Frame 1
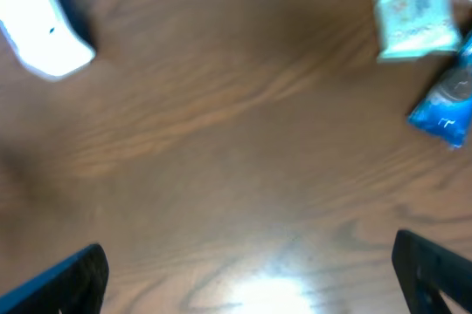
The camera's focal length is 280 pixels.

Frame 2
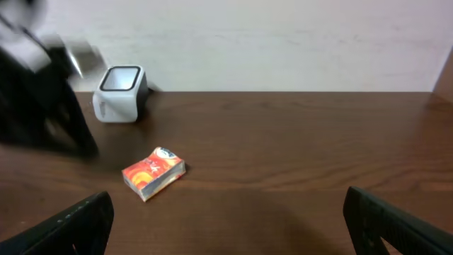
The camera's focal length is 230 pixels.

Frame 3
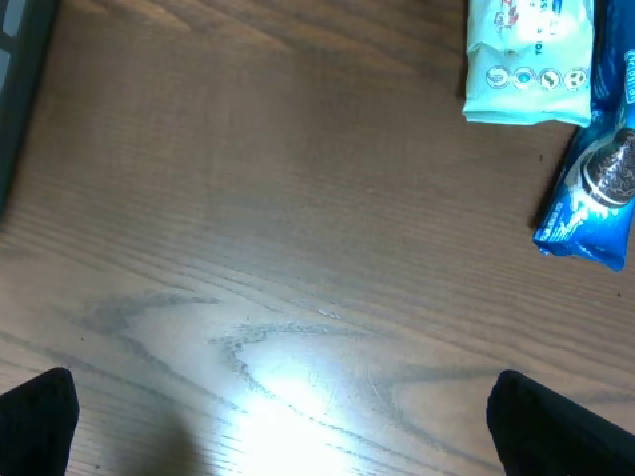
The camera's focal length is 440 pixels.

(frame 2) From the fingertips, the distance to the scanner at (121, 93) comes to 41.0 centimeters.
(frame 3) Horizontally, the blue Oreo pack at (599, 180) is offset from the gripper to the right.
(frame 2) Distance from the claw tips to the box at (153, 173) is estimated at 22.8 centimeters.
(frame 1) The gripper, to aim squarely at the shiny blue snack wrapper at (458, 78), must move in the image up.
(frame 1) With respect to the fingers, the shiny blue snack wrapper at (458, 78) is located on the right.
